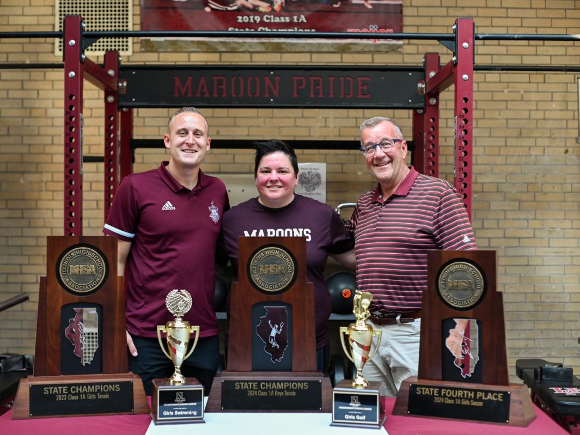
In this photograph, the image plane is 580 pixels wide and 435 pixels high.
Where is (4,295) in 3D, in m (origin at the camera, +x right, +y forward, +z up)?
(-2.48, 4.95, -0.68)

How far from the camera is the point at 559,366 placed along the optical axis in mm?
3395

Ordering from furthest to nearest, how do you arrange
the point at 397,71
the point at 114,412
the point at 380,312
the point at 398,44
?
the point at 398,44, the point at 397,71, the point at 380,312, the point at 114,412

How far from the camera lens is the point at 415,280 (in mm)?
2318

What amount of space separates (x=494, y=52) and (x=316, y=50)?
155 centimetres

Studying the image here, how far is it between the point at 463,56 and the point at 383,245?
1.10 meters

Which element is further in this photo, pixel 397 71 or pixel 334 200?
pixel 334 200

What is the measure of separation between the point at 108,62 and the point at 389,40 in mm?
2569

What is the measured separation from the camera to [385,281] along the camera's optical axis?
2.34 metres

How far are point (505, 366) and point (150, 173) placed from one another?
1.60 m

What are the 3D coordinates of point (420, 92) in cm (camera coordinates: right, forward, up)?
(77, 340, 74)

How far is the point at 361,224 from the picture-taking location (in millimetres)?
2514

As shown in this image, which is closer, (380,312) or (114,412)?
(114,412)

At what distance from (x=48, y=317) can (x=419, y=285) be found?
1388 millimetres

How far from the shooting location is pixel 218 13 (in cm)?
488

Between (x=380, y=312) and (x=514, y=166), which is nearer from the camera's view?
(x=380, y=312)

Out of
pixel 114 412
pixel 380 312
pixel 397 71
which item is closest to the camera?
pixel 114 412

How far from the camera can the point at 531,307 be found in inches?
199

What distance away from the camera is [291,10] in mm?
4883

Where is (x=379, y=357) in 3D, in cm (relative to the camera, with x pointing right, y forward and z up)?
(39, 248, -61)

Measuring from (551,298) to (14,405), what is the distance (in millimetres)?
4539

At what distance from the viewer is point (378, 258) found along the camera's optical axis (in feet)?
7.69

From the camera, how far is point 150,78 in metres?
3.33
